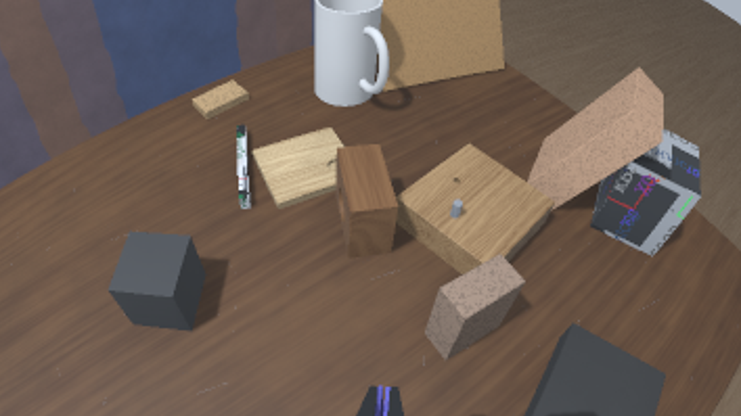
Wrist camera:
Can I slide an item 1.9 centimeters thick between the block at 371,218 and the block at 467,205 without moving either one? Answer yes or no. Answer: No.
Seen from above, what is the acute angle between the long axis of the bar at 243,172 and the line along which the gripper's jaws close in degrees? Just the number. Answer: 74
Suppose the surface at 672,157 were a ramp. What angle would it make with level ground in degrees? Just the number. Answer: 0
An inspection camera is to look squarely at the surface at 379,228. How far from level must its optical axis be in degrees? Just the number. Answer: 0
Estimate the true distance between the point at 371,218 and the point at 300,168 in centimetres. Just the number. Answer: 11.9
